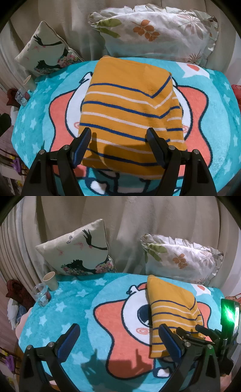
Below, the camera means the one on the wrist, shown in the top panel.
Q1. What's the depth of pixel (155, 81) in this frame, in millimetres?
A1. Around 183 millimetres.

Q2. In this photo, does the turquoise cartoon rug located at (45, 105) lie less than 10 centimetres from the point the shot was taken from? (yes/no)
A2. No.

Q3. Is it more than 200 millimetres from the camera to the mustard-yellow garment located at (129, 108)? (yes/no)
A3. No.

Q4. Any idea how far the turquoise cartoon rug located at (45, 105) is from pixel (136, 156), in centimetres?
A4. approx 36.8 centimetres

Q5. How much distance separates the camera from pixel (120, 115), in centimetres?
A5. I'd estimate 15.8 centimetres.

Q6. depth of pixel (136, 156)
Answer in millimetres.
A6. The depth is 125 millimetres.

